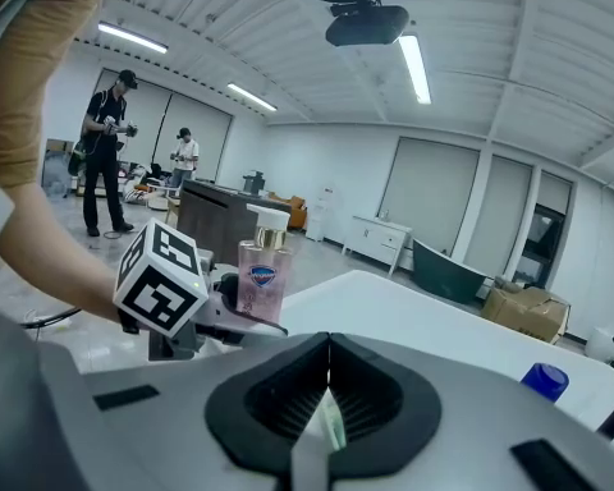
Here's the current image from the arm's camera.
**Question:** Tell me how far into the scene point (401,184) sits, measured from the camera. I need it in feet. A rough figure will do.
**Answer:** Estimated at 10ft.

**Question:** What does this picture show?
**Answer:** A gripper's view of a white table in a large bright room, with another gripper holding a pink pump bottle and two people standing in the background.

**Question:** From where this photo was taken, how far away is point (408,221)? I need it in feet. A rough figure will do.
**Answer:** 10ft or so.

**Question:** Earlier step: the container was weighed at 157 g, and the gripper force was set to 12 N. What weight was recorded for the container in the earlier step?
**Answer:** 157 g

**Question:** What's the depth of point (447,243) in this frame? I need it in feet. A rough figure will do.
**Answer:** That's 9ft.

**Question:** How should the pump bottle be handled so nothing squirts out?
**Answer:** Grip its body and don't press the pump.

**Question:** Could you check if the bottle at (262,269) is closer to the camera than 0.32ft? Write 1 for yes and 0 for no.
**Answer:** 0

